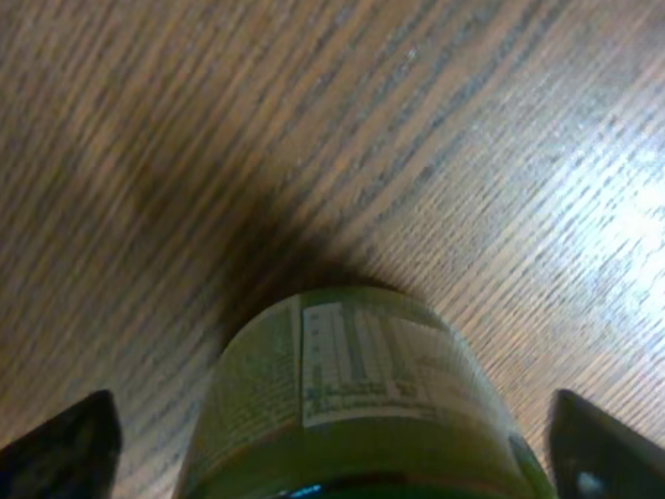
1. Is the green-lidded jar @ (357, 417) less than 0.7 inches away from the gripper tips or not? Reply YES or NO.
NO
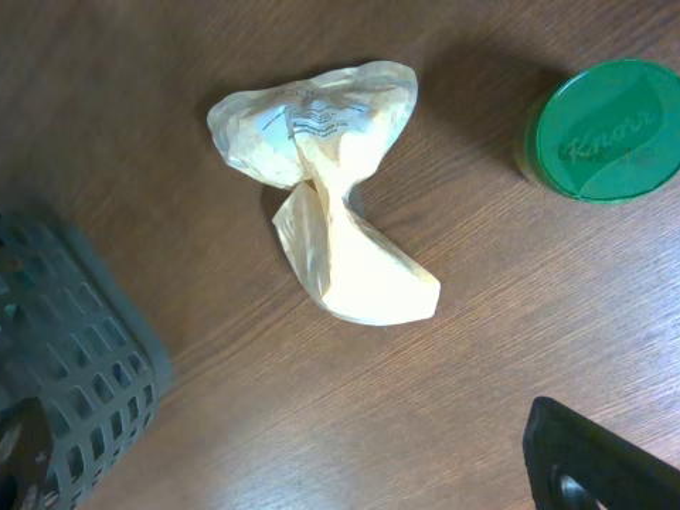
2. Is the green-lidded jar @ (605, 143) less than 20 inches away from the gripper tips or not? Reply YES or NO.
YES
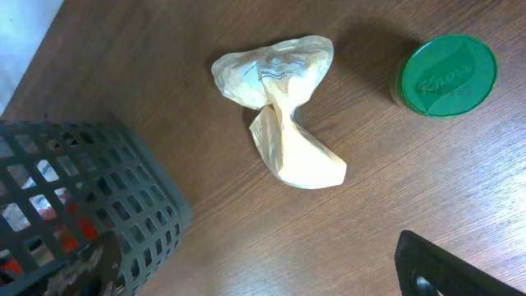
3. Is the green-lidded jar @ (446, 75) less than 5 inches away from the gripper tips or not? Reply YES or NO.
NO
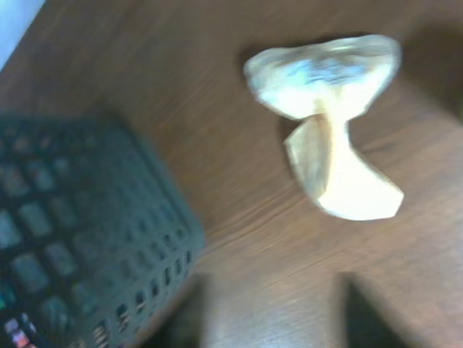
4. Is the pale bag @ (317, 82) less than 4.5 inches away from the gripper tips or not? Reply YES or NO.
NO
